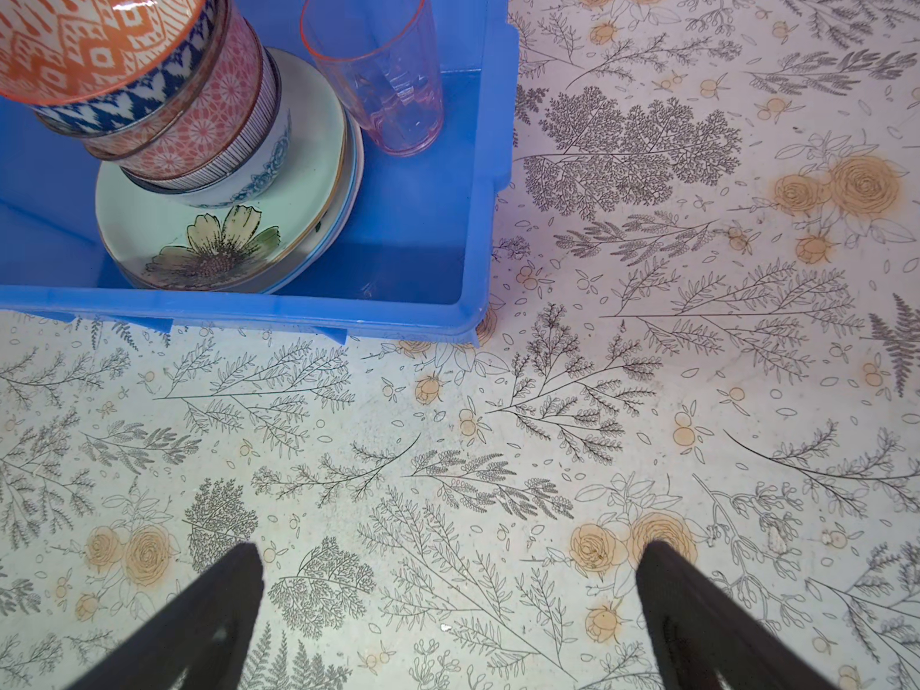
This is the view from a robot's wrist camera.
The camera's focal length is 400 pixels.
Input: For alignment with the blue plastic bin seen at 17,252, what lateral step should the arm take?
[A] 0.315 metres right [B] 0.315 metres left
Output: B
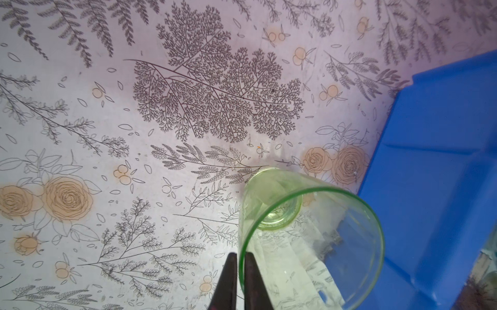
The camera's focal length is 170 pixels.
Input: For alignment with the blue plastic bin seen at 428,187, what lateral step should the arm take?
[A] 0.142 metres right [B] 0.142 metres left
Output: A
